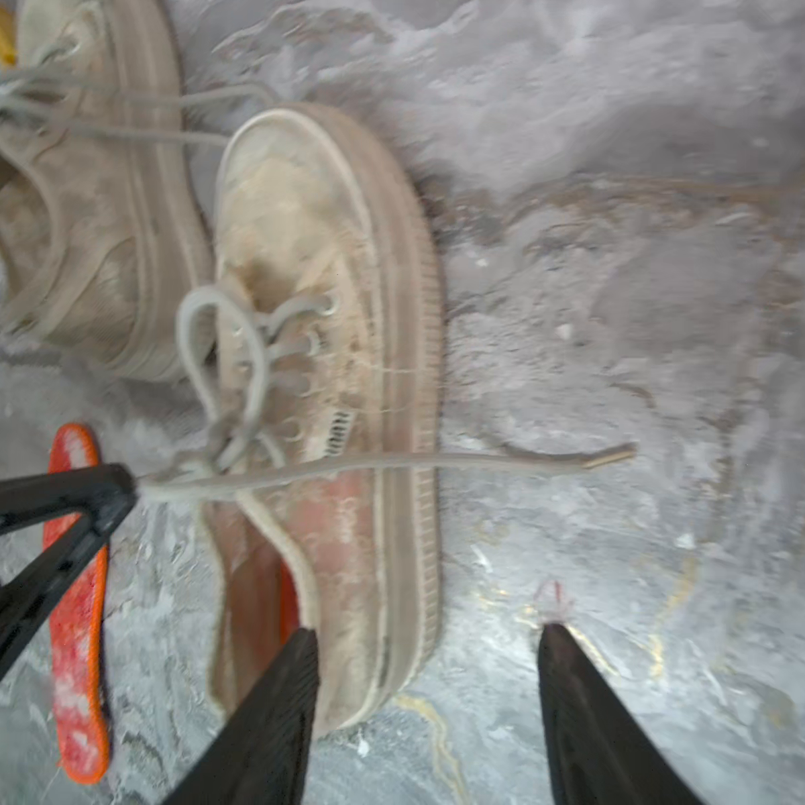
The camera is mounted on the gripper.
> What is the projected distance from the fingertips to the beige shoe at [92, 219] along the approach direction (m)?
Approximately 0.169 meters.
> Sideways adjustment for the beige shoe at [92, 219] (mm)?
Maybe 167 millimeters to the left.
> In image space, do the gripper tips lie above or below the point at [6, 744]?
The gripper tips appear above the point at [6, 744] in the picture.
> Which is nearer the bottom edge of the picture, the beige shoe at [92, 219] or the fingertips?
The fingertips are nearer the bottom of the picture than the beige shoe at [92, 219].
